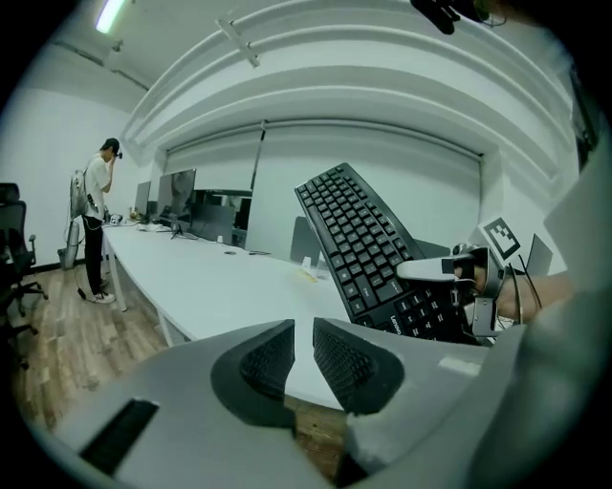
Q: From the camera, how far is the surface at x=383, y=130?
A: 79.2 cm.
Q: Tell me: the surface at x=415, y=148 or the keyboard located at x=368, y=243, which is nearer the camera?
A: The keyboard located at x=368, y=243.
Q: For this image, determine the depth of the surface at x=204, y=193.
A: 130.4 cm.
